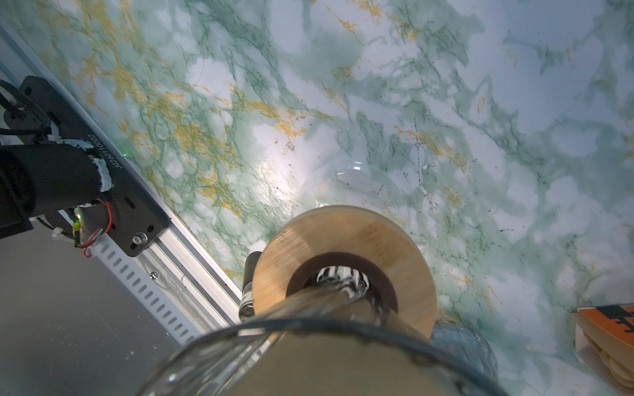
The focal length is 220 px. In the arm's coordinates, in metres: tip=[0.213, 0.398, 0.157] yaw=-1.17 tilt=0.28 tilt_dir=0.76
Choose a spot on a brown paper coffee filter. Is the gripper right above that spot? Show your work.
Brown paper coffee filter: pixel (342, 370)
Going straight down, the gripper lands at: (337, 285)
Gap right in the image ≈ 0.006 m
Gap up in the image ≈ 0.012 m (as if seen from straight overhead; perspective puts the point's pixel below the landing spot)
Image right, in the arm's axes = (cos(yaw), sin(yaw)) = (cos(-1.17), sin(-1.17)) = (0.390, -0.921)
Image up, in the arm's axes = (-sin(yaw), cos(yaw)) = (0.921, 0.390)
Move = gap right × image right + gap up × image up = 0.006 × (0.390, -0.921) + 0.012 × (0.921, 0.390) = (0.013, -0.001) m
Target = tip + move = (0.213, 0.398) + (0.013, -0.001) = (0.226, 0.397) m
Length of the move = √(0.013² + (-0.001)²) = 0.013 m
Lined up (within 0.02 m)? 0.013 < 0.02, so yes
